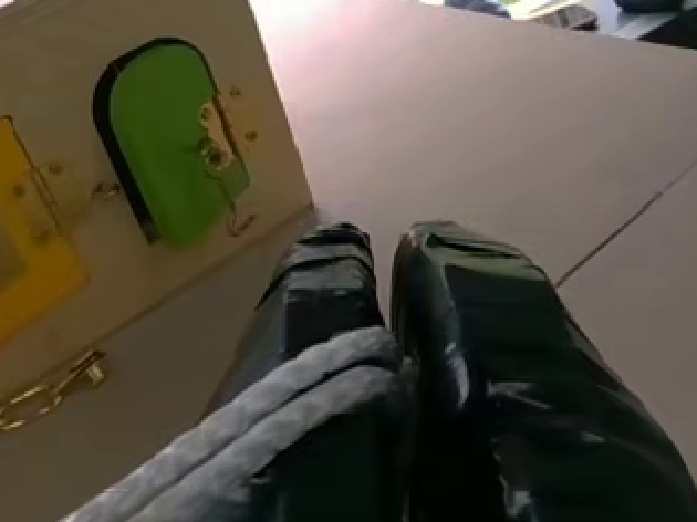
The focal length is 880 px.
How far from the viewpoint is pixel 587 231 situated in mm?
330

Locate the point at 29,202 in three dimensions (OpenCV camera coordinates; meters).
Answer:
(-0.120, -0.022, 0.319)

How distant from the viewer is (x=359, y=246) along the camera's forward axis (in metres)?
0.088

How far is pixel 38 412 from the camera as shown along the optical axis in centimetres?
33.0

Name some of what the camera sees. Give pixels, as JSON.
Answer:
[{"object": "doubled white cord", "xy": [144, 492]}]

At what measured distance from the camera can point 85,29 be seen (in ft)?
1.014

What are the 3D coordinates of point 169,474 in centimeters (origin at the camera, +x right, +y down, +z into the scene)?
(-1.2, 1.4, 6.0)

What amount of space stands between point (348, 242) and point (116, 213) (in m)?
0.269

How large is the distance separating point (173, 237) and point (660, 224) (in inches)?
7.31

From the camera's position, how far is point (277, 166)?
380mm

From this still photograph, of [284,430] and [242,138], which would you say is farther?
[242,138]

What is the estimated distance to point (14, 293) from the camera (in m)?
0.326

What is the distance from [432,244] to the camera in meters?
0.084

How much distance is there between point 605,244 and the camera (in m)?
0.324

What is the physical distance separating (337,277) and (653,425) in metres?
0.028

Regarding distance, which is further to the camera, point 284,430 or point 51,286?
point 51,286

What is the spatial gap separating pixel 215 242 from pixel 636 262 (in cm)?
16.9

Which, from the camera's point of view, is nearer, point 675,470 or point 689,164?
point 675,470
